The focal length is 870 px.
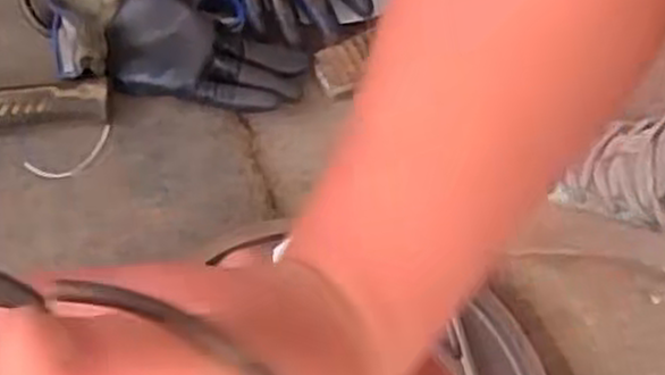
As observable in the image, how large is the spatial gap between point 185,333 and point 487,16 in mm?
164

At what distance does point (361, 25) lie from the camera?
2.484ft

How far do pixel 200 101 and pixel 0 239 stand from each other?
19.4 cm

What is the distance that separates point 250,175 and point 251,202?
24 millimetres

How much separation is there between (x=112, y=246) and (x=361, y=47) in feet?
0.88

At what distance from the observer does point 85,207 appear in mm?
689

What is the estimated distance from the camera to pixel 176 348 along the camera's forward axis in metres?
0.19

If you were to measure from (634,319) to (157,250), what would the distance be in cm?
37.5

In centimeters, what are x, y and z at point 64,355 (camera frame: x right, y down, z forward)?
(-5.2, 3.2, 16.5)

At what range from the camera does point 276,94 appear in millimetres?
716

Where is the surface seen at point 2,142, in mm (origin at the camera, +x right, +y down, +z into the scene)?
(-276, -37, 704)

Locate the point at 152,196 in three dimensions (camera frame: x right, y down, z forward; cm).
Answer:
(-14.8, 0.7, 70.2)

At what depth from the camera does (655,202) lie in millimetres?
603

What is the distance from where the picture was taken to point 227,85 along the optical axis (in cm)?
71.0

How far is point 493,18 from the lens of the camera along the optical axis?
11.80 inches

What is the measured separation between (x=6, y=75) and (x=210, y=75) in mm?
183

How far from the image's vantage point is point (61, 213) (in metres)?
0.68

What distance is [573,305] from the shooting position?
712 millimetres
